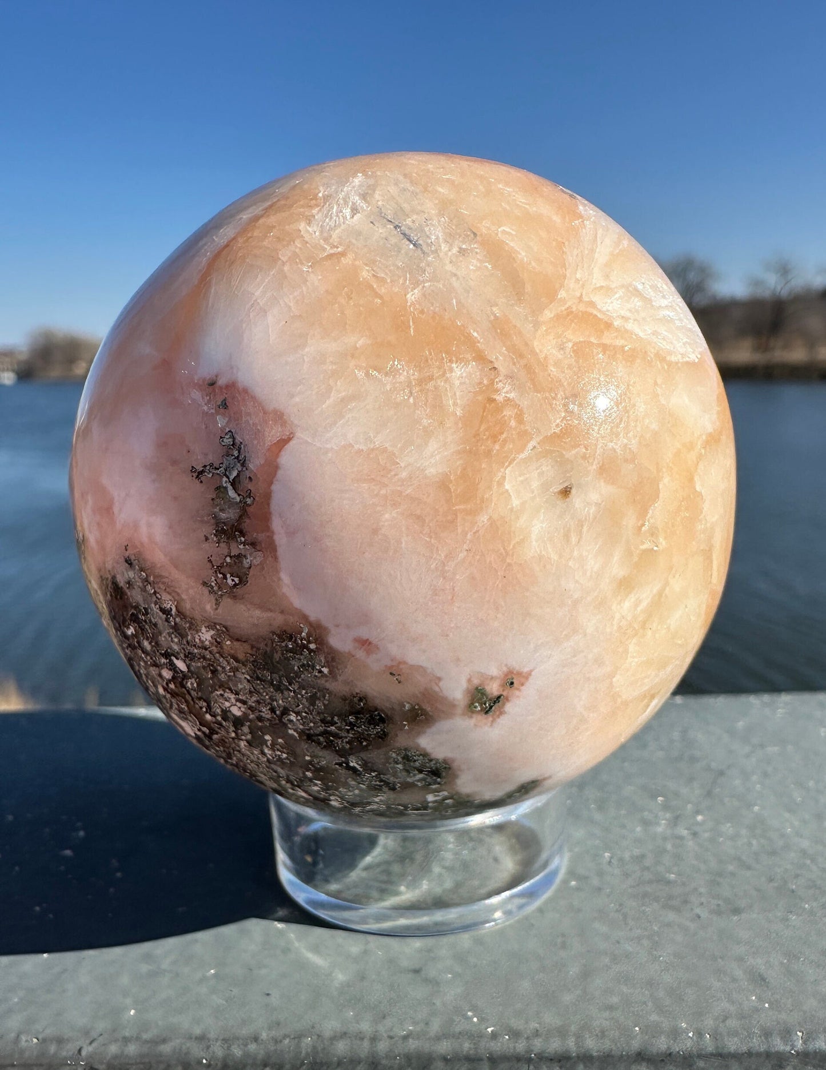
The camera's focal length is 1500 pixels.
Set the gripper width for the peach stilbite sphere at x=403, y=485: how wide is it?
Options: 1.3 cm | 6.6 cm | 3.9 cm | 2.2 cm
6.6 cm
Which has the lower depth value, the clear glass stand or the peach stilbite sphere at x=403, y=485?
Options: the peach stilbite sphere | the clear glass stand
the peach stilbite sphere
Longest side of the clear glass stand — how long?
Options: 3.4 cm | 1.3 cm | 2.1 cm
3.4 cm
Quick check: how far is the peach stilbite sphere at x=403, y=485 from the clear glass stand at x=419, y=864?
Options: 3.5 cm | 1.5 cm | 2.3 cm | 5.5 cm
5.5 cm
